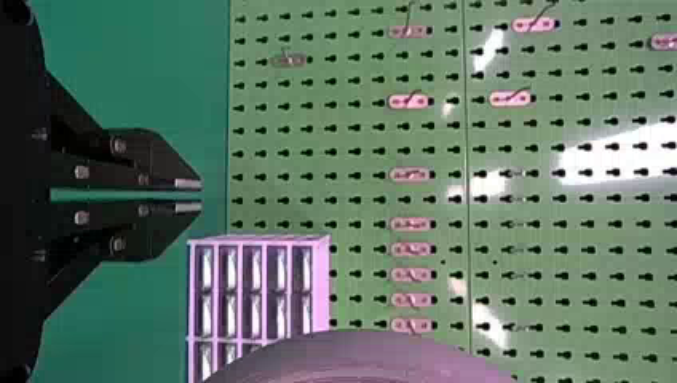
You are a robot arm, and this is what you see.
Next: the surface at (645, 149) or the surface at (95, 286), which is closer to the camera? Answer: The surface at (95, 286).
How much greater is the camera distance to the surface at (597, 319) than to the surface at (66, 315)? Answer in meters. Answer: 0.285 m.
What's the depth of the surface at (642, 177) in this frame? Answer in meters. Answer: 0.646 m.
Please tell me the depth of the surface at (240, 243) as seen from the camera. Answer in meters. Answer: 0.568 m.
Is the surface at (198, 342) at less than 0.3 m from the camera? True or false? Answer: False.
